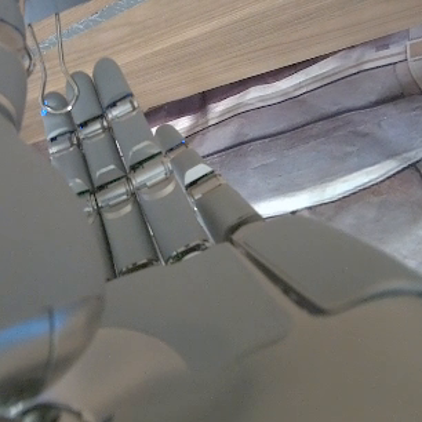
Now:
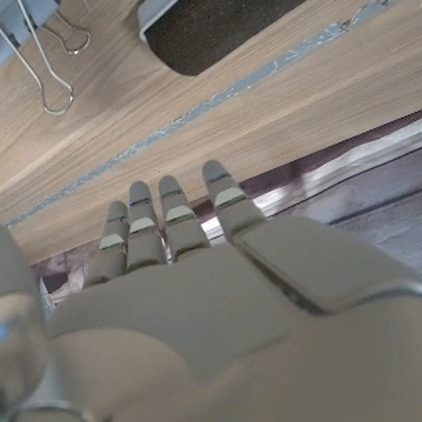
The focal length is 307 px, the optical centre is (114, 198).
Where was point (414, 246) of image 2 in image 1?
[275, 173]
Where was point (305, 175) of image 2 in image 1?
[210, 106]
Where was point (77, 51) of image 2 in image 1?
out of view
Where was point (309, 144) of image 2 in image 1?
[216, 75]
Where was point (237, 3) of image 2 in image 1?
out of view
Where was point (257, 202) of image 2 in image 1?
[170, 125]
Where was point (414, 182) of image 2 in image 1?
[287, 123]
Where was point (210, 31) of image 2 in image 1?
out of view
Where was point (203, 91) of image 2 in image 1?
out of view
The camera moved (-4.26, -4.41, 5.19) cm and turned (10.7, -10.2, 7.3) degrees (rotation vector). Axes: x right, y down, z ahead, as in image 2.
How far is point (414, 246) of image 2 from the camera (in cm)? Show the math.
In image 1: (275, 173)
Lens distortion: small
With the camera's turn undone = (275, 173) rotated by (-10.7, 10.2, -7.3) degrees = (350, 205)
Disparity in x = 350 - 414 = -64 px
Pixels from centre = 350 - 114 = 236 px
Depth = (focal length * move right - pixels from centre * move ahead) / disparity = (307 * (-4.26) - 236 * 5.19) / (-64) = (-1307.82 - 1224.84) / (-64) = -2532.66 / (-64) = 39.6 cm
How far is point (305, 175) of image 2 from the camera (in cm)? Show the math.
In image 1: (210, 106)
Lens distortion: small, but non-square pixels can throw off triangulation
Depth by eye ~ 47.4 cm
